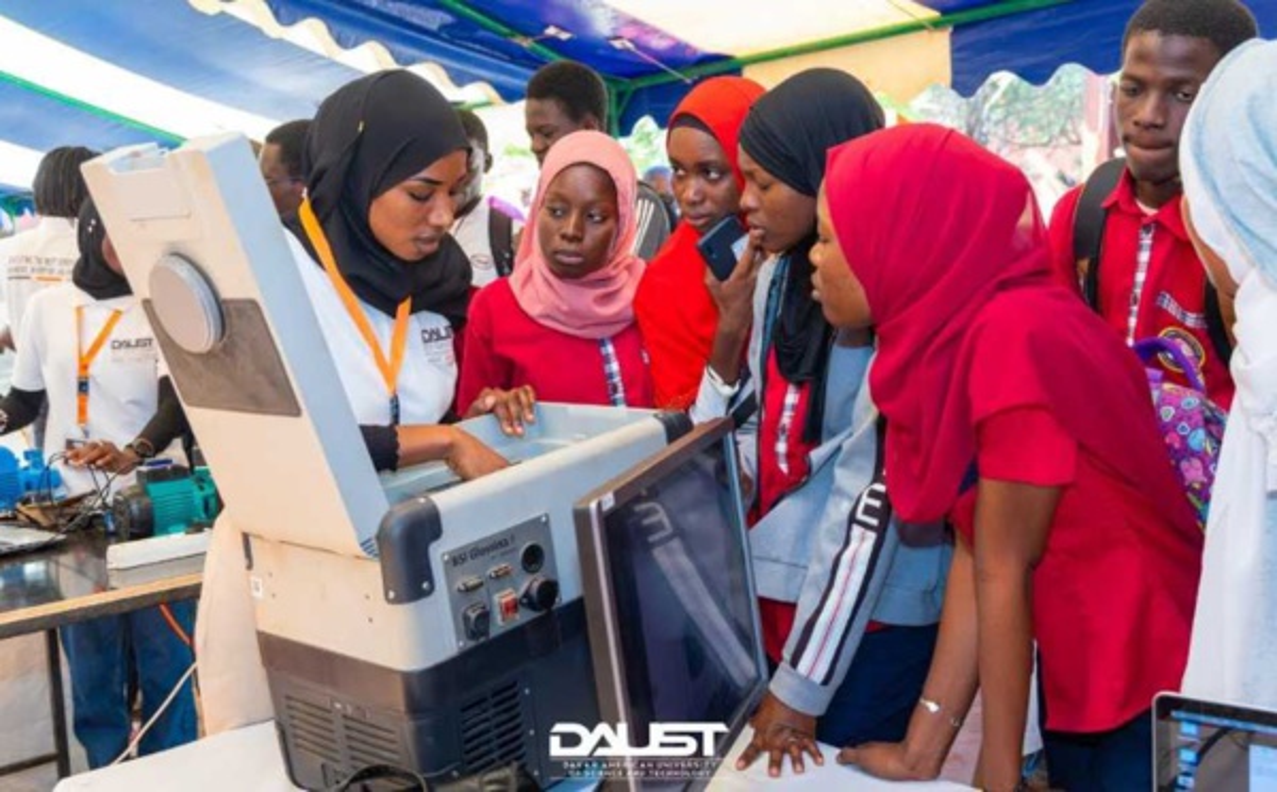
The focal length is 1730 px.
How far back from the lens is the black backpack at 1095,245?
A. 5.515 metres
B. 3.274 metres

B. 3.274 metres

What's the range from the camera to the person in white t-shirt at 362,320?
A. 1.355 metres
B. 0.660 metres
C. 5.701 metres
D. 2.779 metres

D. 2.779 metres

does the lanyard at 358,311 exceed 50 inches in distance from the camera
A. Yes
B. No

A. Yes

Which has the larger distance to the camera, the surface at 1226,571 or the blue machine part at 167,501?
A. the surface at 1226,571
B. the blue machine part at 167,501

B. the blue machine part at 167,501

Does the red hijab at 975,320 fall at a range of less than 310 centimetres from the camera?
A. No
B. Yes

B. Yes

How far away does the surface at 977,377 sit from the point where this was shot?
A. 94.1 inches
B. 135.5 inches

A. 94.1 inches

